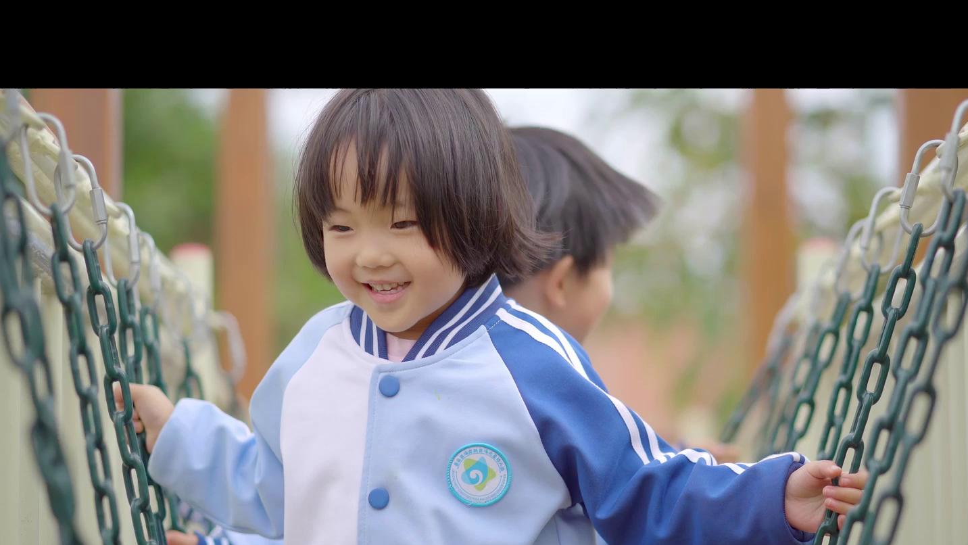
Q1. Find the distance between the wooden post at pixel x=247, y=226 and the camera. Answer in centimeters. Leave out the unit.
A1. 333.3

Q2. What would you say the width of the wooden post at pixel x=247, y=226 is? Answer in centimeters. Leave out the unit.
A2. 11.2

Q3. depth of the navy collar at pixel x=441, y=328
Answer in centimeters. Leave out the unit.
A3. 142.5

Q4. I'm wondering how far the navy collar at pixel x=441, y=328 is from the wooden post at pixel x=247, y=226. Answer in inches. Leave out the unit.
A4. 78.1

